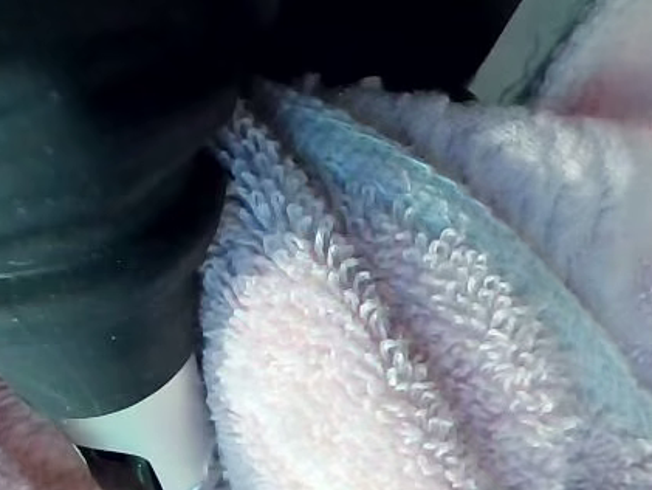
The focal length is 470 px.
### Can you tell how far the spot at pixel (x=2, y=208) is from the camera?
A. 3.4 cm
B. 15.5 cm
C. 9.4 cm
D. 5.7 cm
D

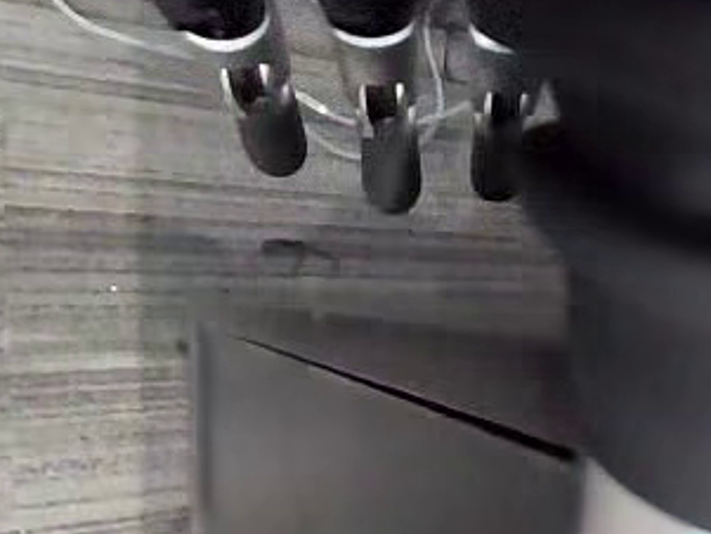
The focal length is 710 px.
### Can you tell how far the spot at pixel (x=405, y=24) is from the camera?
A. 13.7 cm
B. 3.6 cm
C. 7.0 cm
A

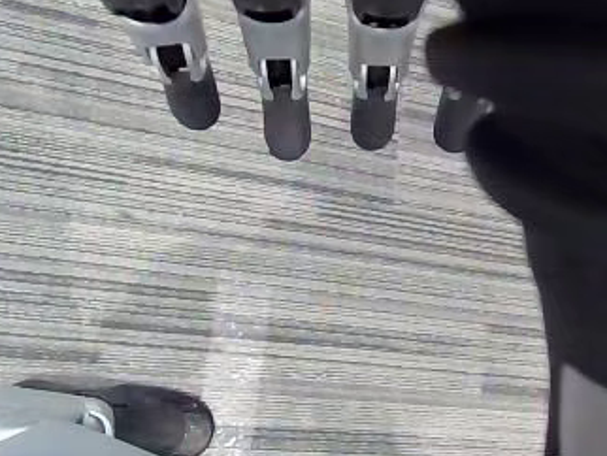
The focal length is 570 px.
### Can you tell how far the spot at pixel (x=347, y=411) is from the camera?
A. 111.4 cm
B. 59.4 cm
C. 391.5 cm
D. 208.8 cm
B

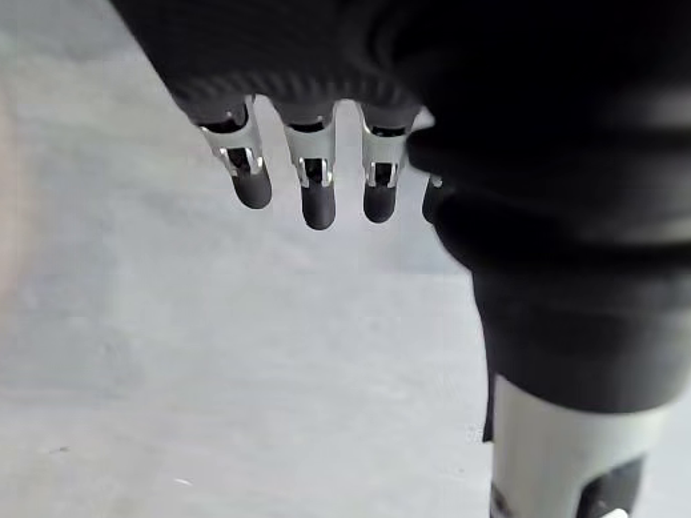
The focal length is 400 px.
### Can you tell how far the spot at pixel (x=228, y=8) is from the camera?
A. 7.0 cm
B. 15.1 cm
A

